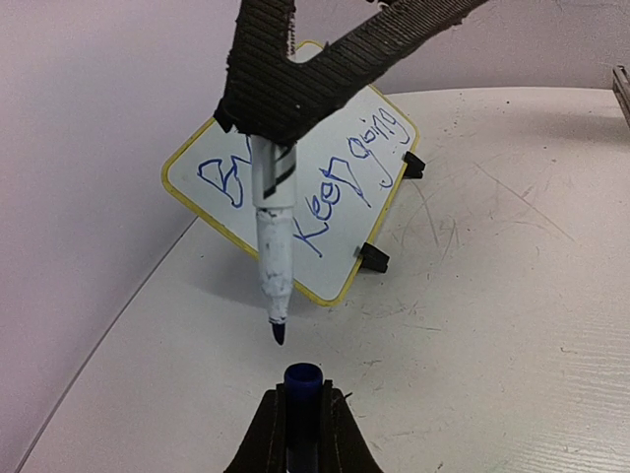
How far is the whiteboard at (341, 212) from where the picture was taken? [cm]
Approximately 34.5cm
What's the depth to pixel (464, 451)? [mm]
Approximately 193mm
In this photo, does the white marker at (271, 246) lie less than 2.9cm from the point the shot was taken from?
Nope
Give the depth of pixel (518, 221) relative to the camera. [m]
Approximately 0.313m
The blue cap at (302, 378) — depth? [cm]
Approximately 8.8cm
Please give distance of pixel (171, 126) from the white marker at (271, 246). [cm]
Approximately 60.7cm
